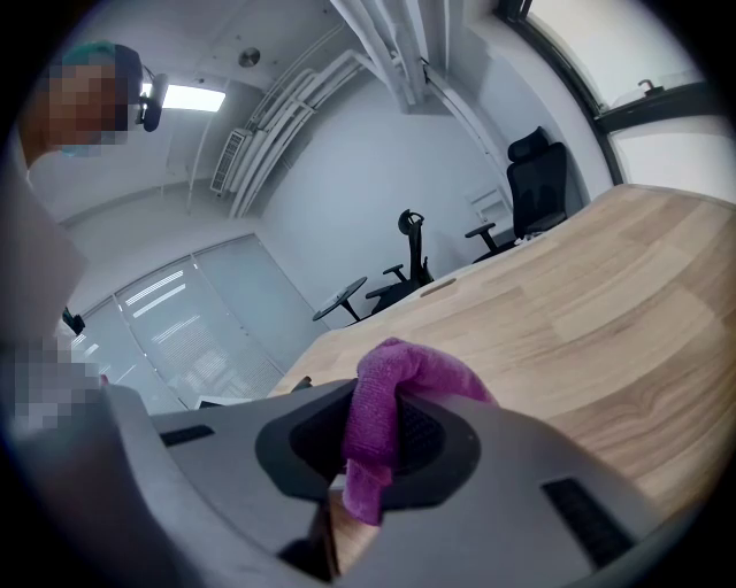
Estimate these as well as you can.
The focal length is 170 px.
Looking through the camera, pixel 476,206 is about 5.1 ft away.
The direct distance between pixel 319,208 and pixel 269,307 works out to 5.1 ft.
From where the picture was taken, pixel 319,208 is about 7.0 ft away.
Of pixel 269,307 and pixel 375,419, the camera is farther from pixel 269,307.
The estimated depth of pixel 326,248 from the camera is 7.7 ft.
